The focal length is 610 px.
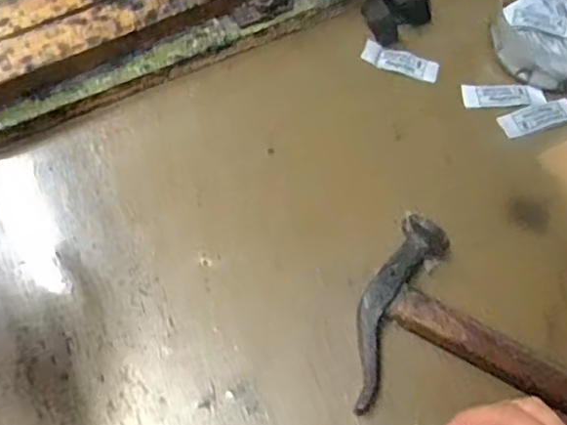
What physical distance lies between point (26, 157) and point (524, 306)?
1.167 ft

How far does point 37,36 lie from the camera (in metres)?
0.438

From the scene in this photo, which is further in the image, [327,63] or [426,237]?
[327,63]

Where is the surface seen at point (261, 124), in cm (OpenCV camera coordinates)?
(-1.7, -6.7, 46.1)

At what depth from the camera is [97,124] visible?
45.6 centimetres

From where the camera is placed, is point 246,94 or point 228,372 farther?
point 246,94

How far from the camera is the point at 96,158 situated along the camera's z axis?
442mm

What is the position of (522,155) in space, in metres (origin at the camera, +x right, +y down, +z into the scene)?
(0.177, -0.043, 0.455)

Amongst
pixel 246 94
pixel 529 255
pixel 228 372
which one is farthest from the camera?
pixel 246 94

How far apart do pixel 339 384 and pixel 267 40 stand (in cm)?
26.6

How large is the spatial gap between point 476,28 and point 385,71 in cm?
9.5

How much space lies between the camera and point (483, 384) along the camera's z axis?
37.8 centimetres

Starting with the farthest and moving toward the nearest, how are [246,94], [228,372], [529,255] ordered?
[246,94] → [529,255] → [228,372]

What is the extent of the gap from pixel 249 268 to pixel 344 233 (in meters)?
0.069

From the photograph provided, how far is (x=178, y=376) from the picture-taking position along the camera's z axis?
37.8 centimetres

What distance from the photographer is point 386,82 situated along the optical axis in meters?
0.478

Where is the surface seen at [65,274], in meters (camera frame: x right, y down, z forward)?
(-0.140, 0.039, 0.401)

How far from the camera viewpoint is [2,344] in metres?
0.381

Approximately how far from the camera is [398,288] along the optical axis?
1.262ft

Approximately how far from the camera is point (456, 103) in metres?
0.473

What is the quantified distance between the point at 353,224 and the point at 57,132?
0.750 feet

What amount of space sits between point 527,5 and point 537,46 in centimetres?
4.1

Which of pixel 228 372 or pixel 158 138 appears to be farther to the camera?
pixel 158 138
